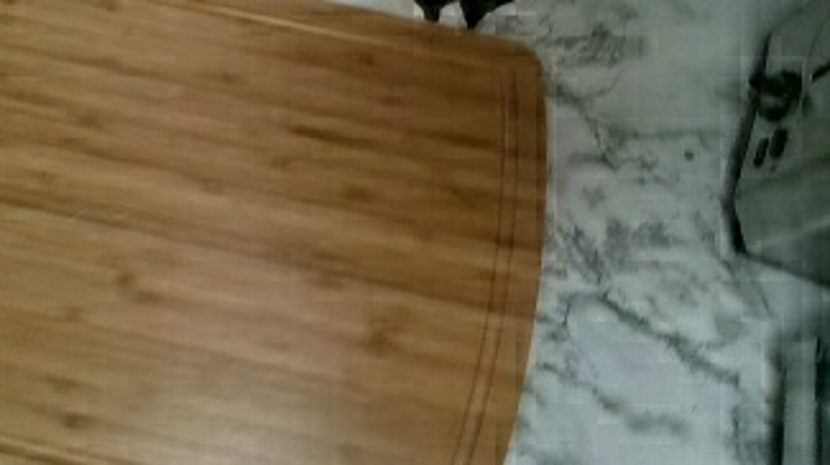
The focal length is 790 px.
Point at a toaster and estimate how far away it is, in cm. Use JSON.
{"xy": [795, 169], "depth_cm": 38.7}
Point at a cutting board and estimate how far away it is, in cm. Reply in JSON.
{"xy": [144, 208], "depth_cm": 43.6}
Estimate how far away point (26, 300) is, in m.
0.420
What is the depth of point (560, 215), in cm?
45.8
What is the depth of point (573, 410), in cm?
42.7
